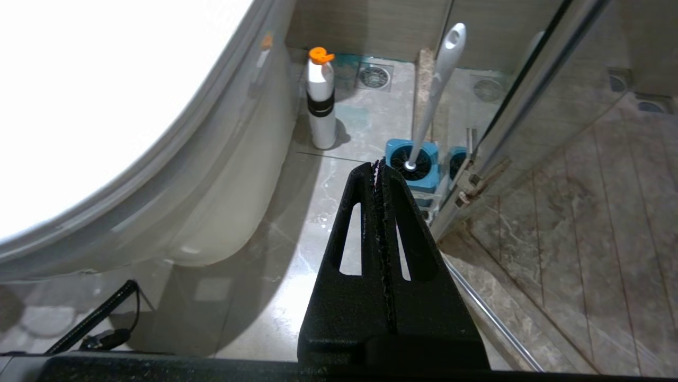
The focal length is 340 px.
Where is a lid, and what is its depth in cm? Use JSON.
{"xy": [107, 65], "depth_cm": 37.2}
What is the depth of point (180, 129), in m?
0.345
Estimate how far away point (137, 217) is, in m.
0.345
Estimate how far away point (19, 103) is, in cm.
35.0
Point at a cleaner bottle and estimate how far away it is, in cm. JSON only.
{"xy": [321, 72], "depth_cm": 63.4}
